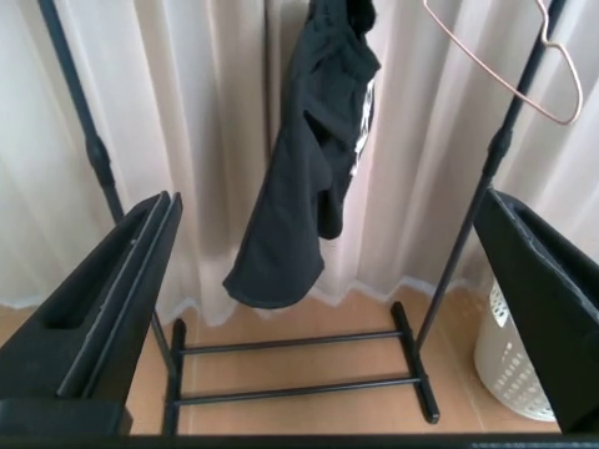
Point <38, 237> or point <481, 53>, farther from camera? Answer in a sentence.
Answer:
It's point <38, 237>.
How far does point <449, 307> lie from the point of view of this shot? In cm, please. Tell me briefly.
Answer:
Close to 152.9 cm.
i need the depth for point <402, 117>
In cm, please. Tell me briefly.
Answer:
102.7 cm, roughly.
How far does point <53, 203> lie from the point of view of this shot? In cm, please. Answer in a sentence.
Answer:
Point <53, 203> sits about 105.8 cm away.
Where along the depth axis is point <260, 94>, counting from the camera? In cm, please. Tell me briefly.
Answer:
Around 90.8 cm.
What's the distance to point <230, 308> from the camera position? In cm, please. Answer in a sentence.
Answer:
The camera is 144.2 cm from point <230, 308>.
